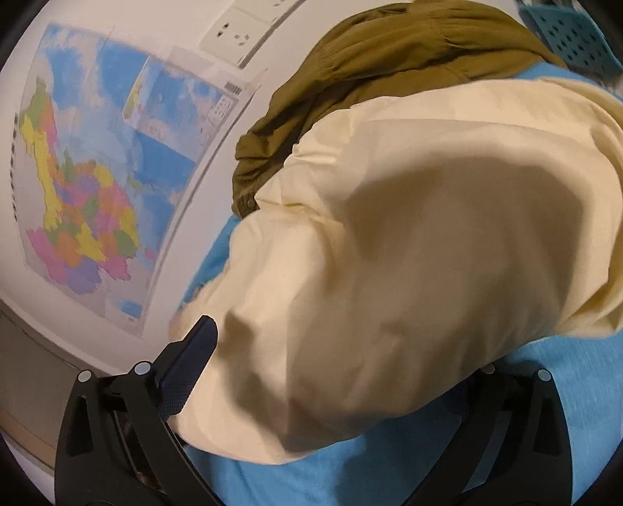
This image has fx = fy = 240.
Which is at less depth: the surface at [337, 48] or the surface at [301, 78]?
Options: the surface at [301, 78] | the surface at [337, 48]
the surface at [337, 48]

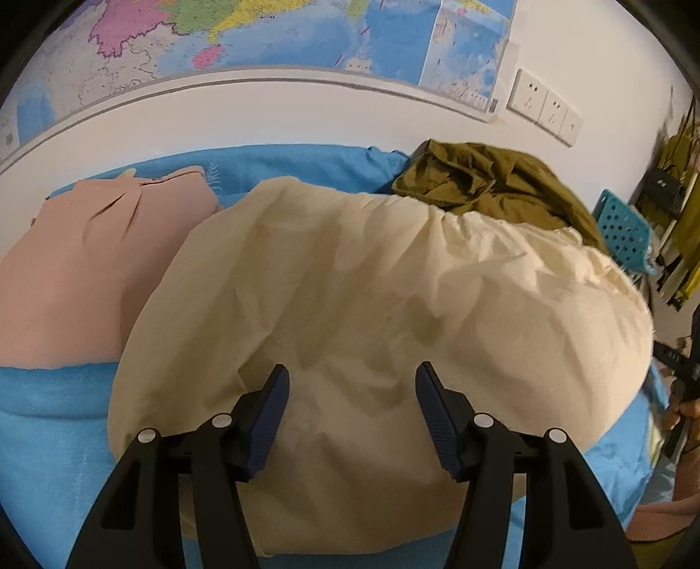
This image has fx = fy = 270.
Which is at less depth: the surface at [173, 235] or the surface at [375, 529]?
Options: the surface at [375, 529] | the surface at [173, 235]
the surface at [375, 529]

